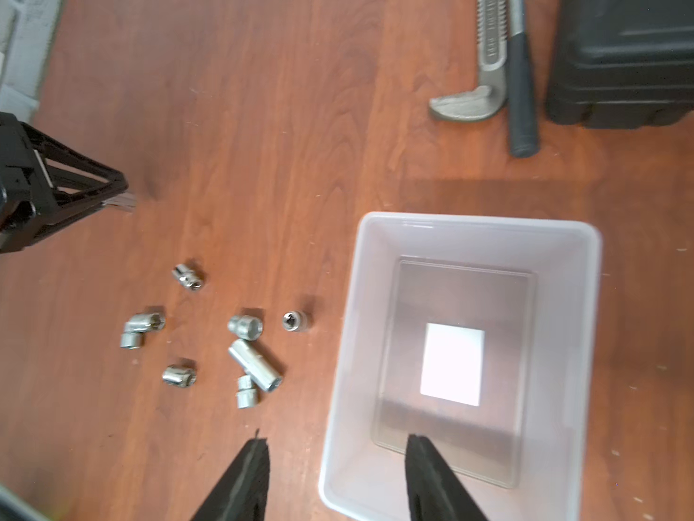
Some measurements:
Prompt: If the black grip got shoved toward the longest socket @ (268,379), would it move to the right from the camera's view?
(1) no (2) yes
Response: (1) no

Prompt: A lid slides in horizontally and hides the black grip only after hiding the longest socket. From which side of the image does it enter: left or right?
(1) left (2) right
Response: (1) left

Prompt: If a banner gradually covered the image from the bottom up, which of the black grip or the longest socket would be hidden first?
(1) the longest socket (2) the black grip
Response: (1) the longest socket

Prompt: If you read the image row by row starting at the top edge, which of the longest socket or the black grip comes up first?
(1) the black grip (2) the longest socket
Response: (1) the black grip

